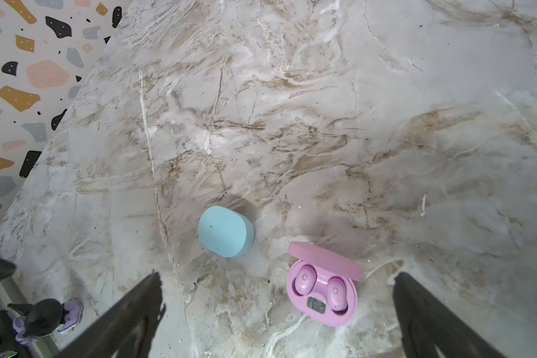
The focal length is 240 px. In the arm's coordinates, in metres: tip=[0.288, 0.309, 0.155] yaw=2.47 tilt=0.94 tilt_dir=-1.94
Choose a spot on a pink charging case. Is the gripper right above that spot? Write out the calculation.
Pink charging case: at (321, 302)
Where the gripper would land: (328, 273)
Error right in the picture ≈ -0.008 m
Error up in the picture ≈ -0.019 m
Picture right, in the arm's axes = (cos(yaw), sin(yaw)) = (cos(2.47), sin(2.47)) = (-0.783, 0.622)
Picture up, in the arm's axes = (-sin(yaw), cos(yaw)) = (-0.622, -0.783)
Move = error right * picture right + error up * picture up = -0.008 * (-0.783, 0.622) + (-0.019) * (-0.622, -0.783) = (0.018, 0.010) m
New position = tip + move = (0.288, 0.309) + (0.018, 0.010) = (0.306, 0.319) m
Distance to move = sqrt(0.018^2 + 0.010^2) = 0.021 m
Lined up (within 0.02 m)? 0.021 >= 0.02, so no
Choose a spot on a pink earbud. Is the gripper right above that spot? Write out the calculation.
Pink earbud: at (305, 280)
Where the gripper would land: (328, 273)
Error right in the picture ≈ -0.021 m
Error up in the picture ≈ -0.005 m
Picture right, in the arm's axes = (cos(yaw), sin(yaw)) = (cos(2.47), sin(2.47)) = (-0.783, 0.622)
Picture up, in the arm's axes = (-sin(yaw), cos(yaw)) = (-0.622, -0.783)
Move = error right * picture right + error up * picture up = -0.021 * (-0.783, 0.622) + (-0.005) * (-0.622, -0.783) = (0.020, -0.009) m
New position = tip + move = (0.288, 0.309) + (0.020, -0.009) = (0.308, 0.300) m
Distance to move = sqrt(0.020^2 + (-0.009)^2) = 0.022 m
Lined up (within 0.02 m)? 0.022 >= 0.02, so no
